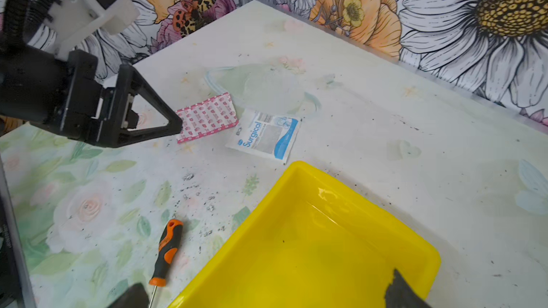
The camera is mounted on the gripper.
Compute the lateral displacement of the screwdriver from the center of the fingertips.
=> Left 12.6 centimetres.
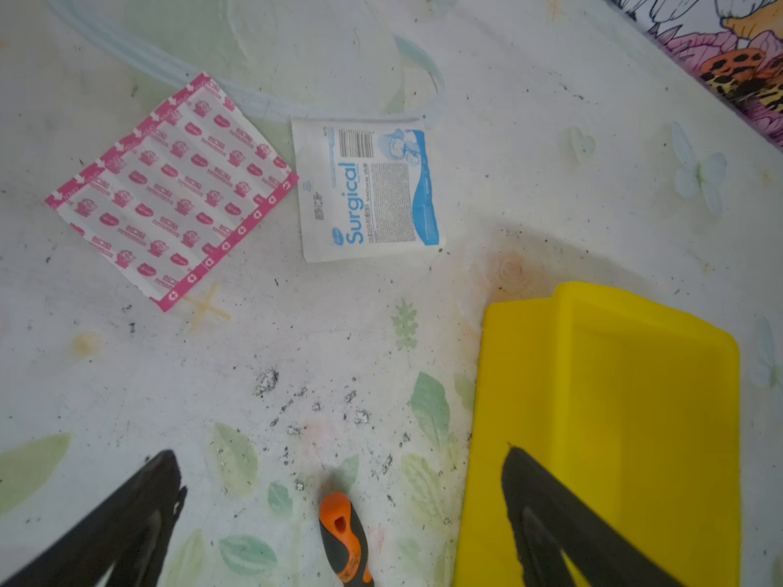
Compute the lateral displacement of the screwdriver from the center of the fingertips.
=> Left 0.1 centimetres.
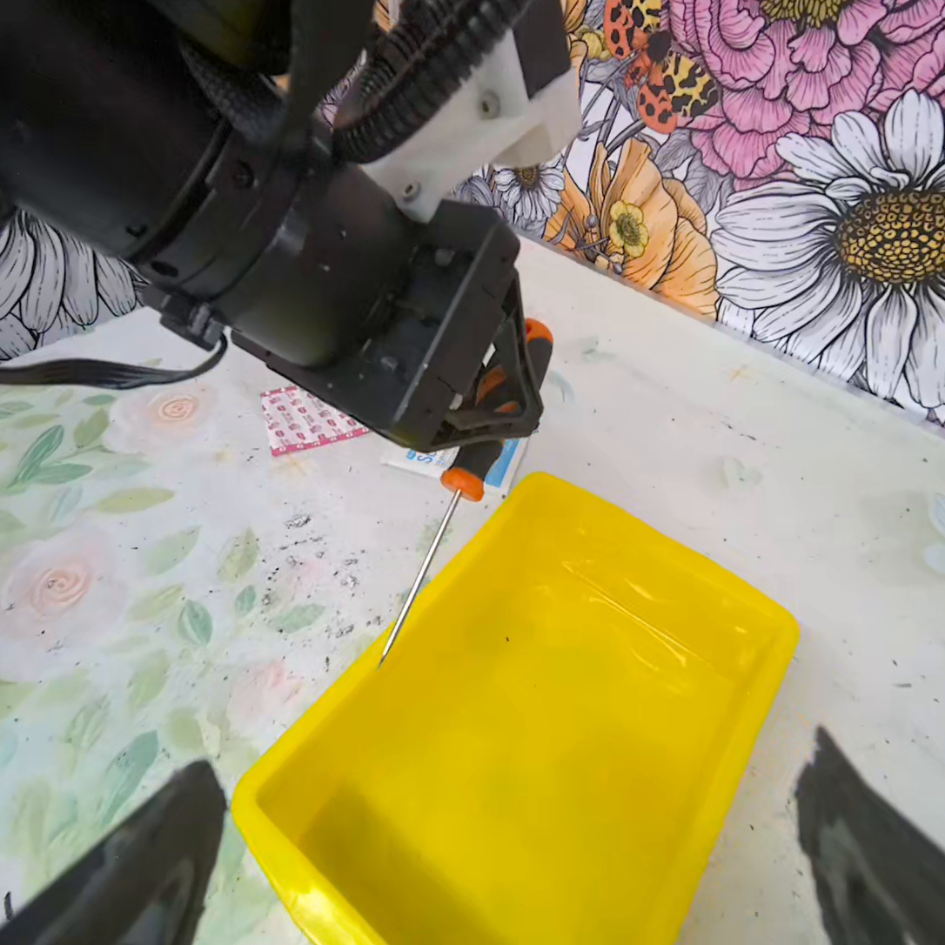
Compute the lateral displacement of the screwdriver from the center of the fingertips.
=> Left 1.6 centimetres.
